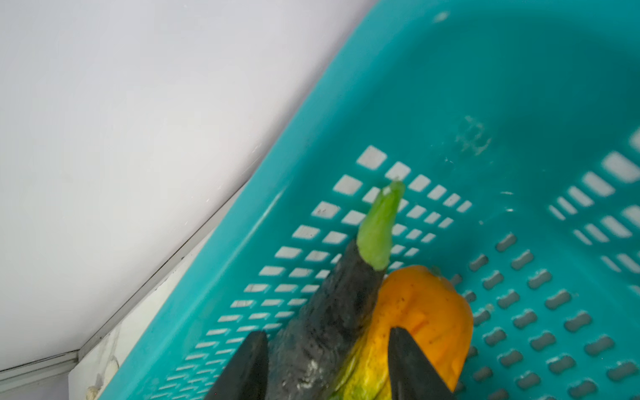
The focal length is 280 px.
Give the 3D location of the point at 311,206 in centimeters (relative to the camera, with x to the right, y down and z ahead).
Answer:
(-0.3, 0.2, 8.7)

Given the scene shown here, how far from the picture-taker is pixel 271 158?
8.4 centimetres

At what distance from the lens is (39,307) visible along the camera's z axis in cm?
35.9

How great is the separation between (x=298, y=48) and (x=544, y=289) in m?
0.173

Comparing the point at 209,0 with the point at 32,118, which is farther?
the point at 32,118

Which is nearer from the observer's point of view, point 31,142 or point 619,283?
point 619,283

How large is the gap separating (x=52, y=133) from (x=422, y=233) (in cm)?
21.1

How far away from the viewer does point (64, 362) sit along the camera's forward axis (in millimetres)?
612

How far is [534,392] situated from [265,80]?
0.206m

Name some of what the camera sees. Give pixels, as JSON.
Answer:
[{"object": "dark eggplant", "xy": [328, 317]}]

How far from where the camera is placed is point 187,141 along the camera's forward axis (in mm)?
209

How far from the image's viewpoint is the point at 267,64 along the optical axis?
0.577 ft

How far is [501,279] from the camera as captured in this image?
0.132 m

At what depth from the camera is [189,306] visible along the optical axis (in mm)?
103

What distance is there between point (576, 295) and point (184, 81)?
8.48 inches

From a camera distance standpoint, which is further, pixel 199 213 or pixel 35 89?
pixel 199 213

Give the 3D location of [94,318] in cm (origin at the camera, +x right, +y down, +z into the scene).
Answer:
(-35.6, 17.3, 46.8)

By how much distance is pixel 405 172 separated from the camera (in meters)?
0.091
